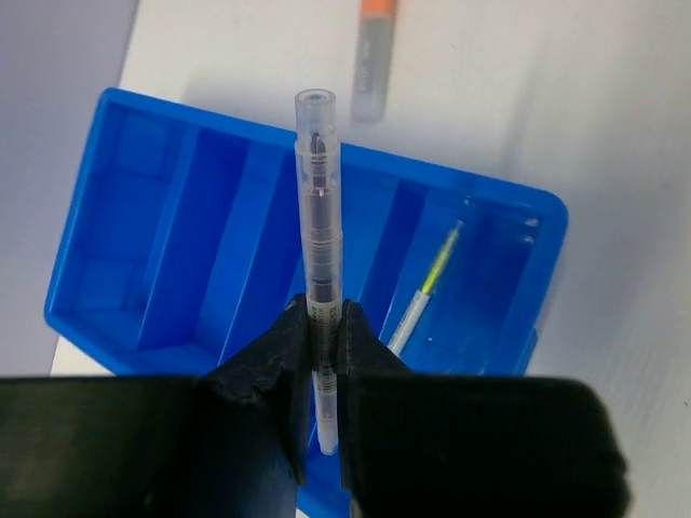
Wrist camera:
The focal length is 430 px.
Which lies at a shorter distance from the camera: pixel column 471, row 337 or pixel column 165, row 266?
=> Pixel column 471, row 337
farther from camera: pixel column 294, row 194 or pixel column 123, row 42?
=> Pixel column 123, row 42
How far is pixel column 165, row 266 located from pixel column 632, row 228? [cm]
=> About 31.3 centimetres
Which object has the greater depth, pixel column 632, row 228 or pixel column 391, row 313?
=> Pixel column 391, row 313
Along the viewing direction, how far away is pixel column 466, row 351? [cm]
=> About 27.1 centimetres
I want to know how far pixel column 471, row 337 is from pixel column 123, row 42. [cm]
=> About 46.1 centimetres
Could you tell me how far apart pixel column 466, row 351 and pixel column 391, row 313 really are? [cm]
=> About 5.5 centimetres
